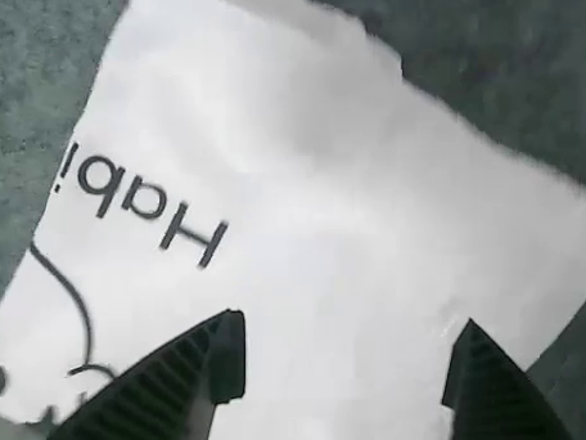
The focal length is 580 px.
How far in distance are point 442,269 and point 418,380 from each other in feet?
0.127

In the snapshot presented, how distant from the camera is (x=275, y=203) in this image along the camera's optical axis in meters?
0.196

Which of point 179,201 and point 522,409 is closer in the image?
point 522,409

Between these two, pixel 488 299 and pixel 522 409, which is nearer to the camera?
pixel 522 409

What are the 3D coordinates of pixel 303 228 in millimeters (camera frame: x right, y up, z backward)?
(4, -3, -196)

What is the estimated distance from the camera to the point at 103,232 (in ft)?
0.667

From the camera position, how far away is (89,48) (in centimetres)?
19.8

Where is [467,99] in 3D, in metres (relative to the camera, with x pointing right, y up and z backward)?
(0.056, 0.038, -0.188)

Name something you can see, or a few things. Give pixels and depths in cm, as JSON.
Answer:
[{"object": "folded white shirt", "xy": [311, 209], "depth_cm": 19.5}]

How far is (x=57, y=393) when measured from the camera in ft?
0.691

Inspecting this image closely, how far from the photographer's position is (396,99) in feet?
0.623

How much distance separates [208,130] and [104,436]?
12.4 cm

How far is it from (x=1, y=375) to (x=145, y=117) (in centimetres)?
10.9

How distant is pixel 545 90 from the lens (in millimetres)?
185

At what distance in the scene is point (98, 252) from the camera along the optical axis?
0.204m

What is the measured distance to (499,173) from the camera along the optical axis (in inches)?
7.42

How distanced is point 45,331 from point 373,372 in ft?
0.388
